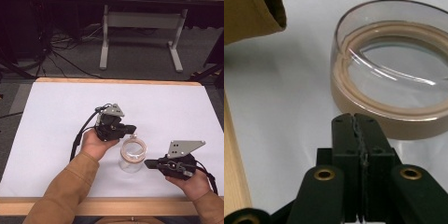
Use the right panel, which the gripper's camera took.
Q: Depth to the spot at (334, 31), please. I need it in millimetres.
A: 306 mm
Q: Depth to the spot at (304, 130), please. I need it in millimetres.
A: 220 mm
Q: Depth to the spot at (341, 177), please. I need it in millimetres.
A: 68 mm
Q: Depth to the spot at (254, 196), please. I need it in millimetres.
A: 186 mm
